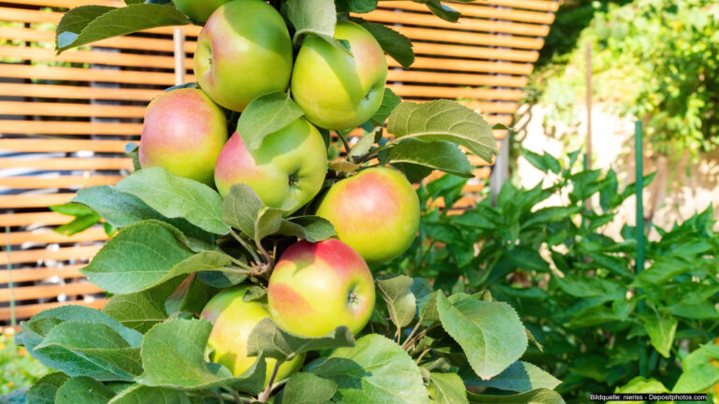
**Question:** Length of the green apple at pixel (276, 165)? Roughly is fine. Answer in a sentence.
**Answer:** The object referred to as the green apple at pixel (276, 165) is roughly 8 centimeters long.

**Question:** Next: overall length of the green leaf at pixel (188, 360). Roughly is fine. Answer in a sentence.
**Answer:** The longest side of the green leaf at pixel (188, 360) is approximately 8 centimeters.

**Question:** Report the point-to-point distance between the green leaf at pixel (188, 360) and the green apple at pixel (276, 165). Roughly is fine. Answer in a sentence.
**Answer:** Between the green leaf at pixel (188, 360) and the green apple at pixel (276, 165), the distance is 14 centimeters.

